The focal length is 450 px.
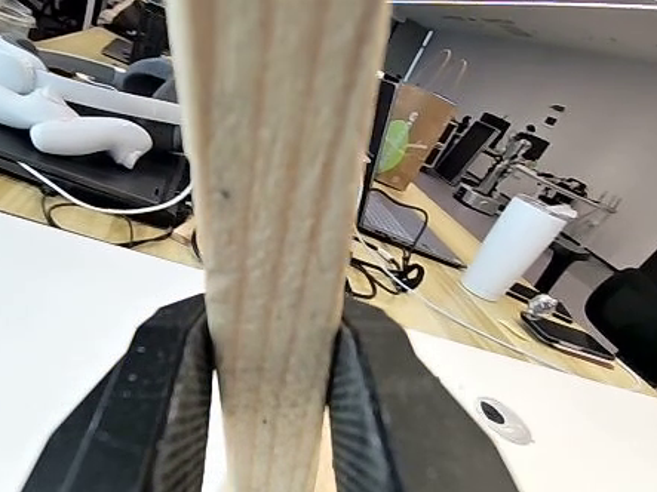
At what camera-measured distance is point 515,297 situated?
0.893m

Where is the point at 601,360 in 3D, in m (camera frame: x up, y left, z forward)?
(-0.188, -0.435, 0.771)

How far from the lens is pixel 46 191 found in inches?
17.37

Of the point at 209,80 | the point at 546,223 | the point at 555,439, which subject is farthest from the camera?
the point at 546,223

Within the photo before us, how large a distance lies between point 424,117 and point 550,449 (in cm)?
104.7

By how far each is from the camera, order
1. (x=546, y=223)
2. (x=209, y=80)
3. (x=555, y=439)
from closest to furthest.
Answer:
(x=209, y=80), (x=555, y=439), (x=546, y=223)

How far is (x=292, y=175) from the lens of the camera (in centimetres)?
6.2

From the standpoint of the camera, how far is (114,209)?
46.7cm

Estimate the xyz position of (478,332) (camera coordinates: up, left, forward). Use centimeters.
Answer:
(-12.4, -21.0, 66.0)

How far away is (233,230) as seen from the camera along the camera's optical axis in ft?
0.213

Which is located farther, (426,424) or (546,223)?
(546,223)

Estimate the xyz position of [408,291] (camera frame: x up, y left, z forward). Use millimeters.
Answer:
(-67, -116, 678)

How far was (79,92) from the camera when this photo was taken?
19.96 inches

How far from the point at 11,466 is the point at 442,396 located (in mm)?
230

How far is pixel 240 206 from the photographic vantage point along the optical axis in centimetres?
6.3

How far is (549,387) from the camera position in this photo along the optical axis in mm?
581

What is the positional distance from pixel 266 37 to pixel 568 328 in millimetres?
895

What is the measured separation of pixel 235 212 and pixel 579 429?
576 millimetres

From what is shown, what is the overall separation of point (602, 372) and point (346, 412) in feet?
2.665

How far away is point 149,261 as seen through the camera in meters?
0.411

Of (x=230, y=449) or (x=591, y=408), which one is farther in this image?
(x=591, y=408)

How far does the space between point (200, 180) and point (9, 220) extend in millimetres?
399

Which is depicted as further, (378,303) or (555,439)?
(378,303)
